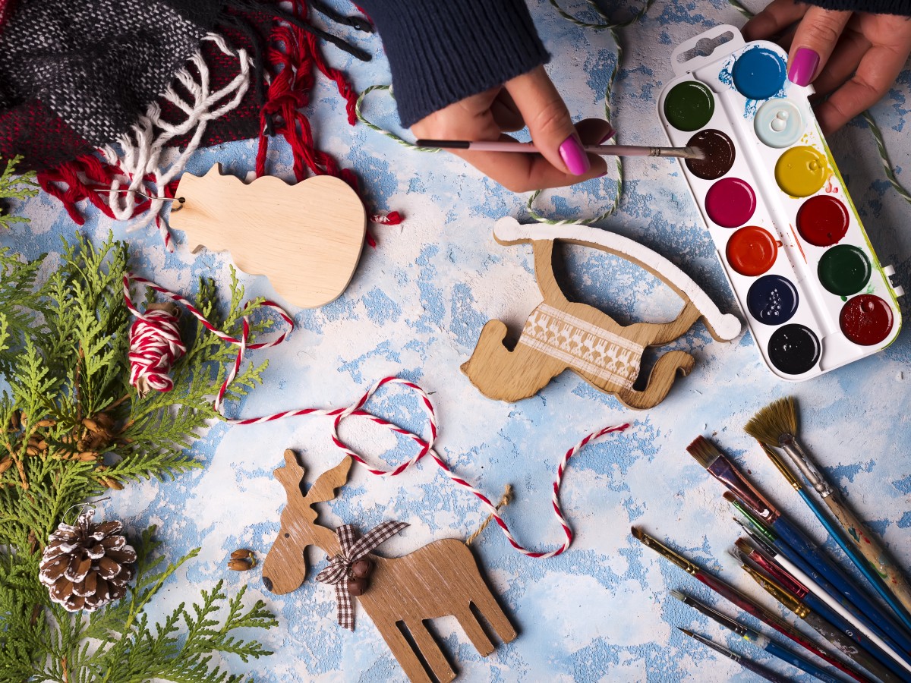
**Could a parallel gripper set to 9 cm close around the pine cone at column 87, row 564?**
Yes.

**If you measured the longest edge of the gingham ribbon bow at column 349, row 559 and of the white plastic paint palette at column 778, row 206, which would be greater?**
white plastic paint palette

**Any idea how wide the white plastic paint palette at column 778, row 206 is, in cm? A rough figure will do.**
8

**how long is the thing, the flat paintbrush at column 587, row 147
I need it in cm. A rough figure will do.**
15

